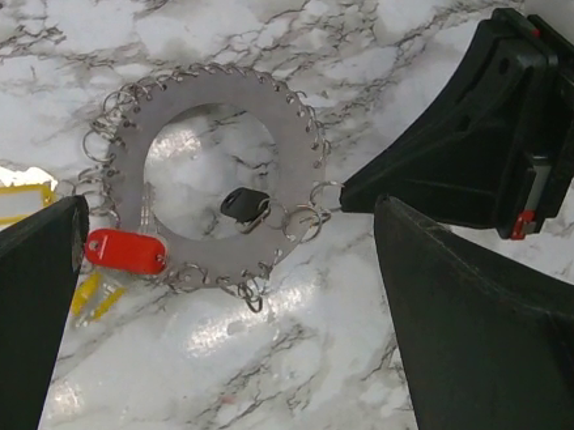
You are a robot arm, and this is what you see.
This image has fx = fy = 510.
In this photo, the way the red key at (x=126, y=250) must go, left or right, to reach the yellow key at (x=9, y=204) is left.
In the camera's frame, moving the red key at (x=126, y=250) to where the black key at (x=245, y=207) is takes 6.8 centimeters to the right, 2.2 centimeters up and 2.6 centimeters forward.
